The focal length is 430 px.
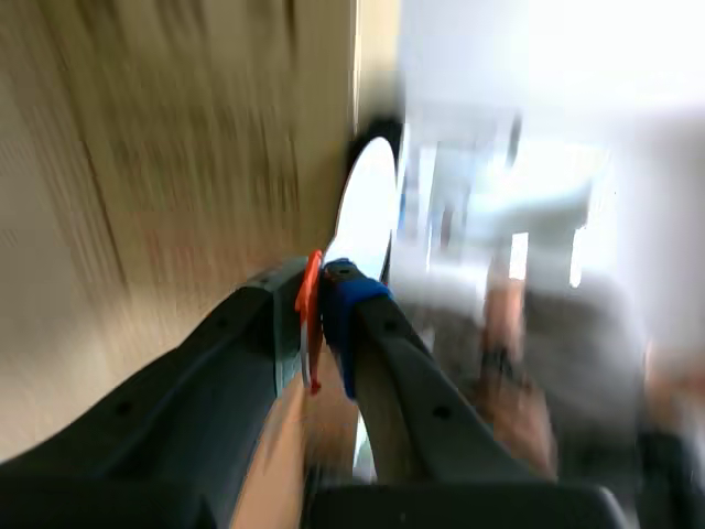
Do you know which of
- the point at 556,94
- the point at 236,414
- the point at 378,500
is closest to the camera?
the point at 378,500

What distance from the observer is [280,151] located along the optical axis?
0.14 m

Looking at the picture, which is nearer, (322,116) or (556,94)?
(322,116)

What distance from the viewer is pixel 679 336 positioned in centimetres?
209.8

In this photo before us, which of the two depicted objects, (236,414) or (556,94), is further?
(556,94)

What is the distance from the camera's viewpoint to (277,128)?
0.14 metres

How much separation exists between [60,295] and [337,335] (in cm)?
12.0

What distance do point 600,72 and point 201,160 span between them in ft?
6.12

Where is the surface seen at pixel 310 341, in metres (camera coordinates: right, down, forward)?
(-0.012, 0.020, 0.106)

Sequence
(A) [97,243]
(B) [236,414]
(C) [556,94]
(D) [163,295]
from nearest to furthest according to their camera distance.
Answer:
(B) [236,414]
(A) [97,243]
(D) [163,295]
(C) [556,94]

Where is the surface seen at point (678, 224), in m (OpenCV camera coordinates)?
(1.407, -0.165, 1.872)

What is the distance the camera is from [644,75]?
1.58 meters

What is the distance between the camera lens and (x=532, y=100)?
169.5cm

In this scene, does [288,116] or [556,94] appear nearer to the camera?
[288,116]

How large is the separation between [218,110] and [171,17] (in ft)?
0.09

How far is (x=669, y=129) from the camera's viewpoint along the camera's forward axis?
168.7 cm

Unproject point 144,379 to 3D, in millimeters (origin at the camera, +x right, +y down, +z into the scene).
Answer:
(-34, 19, 68)

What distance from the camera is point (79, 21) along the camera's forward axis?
0.13 metres

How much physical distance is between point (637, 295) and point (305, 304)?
2386mm

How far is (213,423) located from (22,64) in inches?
5.15

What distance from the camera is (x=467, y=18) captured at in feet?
5.13

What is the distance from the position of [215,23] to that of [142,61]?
0.03m

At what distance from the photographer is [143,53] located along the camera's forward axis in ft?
0.44
